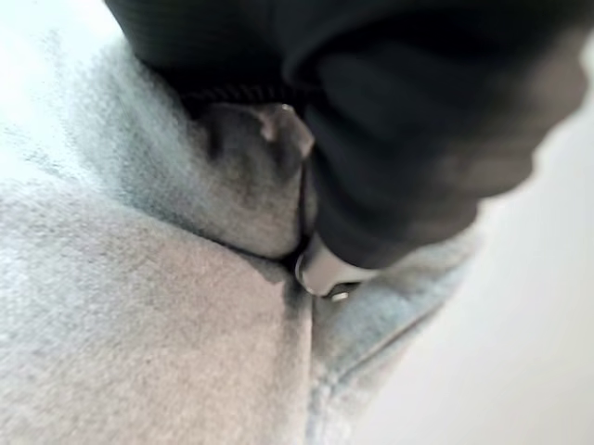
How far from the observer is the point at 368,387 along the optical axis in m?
0.113

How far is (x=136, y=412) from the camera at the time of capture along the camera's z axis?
88 mm

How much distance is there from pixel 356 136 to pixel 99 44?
3.77 inches

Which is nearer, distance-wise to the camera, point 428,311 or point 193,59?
point 193,59

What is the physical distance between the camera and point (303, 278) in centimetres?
10.4

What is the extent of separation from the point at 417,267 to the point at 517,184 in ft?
0.142

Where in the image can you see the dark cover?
(390, 111)

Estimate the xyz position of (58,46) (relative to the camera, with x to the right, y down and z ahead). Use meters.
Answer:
(-0.086, -0.068, 0.101)

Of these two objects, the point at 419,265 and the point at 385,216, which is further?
the point at 419,265

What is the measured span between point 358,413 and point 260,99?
12.0cm

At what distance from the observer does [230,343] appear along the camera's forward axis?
102 millimetres

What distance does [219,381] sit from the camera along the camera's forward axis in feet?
0.331

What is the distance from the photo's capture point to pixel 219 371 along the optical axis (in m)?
0.101

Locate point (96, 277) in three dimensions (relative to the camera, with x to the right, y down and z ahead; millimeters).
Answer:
(-63, 11, 89)

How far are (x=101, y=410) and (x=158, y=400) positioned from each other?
0.049 feet

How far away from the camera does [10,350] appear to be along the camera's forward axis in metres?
0.077

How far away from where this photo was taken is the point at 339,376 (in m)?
0.115
